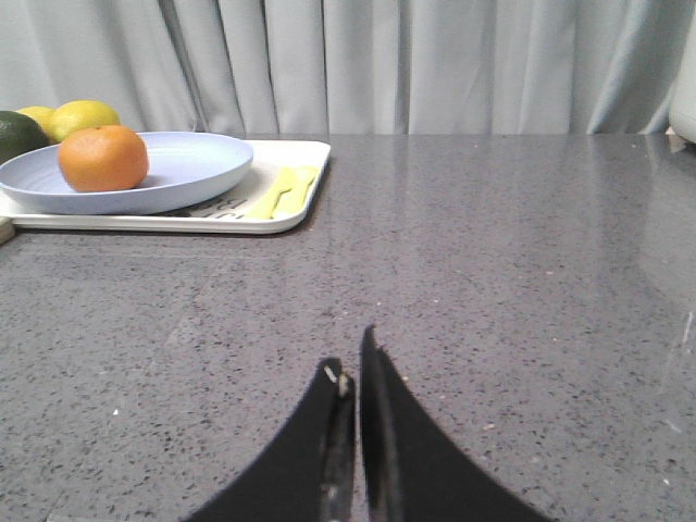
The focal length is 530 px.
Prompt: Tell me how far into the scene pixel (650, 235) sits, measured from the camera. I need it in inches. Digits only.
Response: 16.2

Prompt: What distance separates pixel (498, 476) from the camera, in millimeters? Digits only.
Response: 205

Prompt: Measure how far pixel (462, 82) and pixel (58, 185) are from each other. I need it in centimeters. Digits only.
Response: 49.3

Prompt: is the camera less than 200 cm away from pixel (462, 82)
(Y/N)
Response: Y

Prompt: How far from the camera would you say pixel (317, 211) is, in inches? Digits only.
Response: 18.5

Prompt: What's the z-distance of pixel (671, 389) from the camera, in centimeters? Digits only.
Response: 24.9

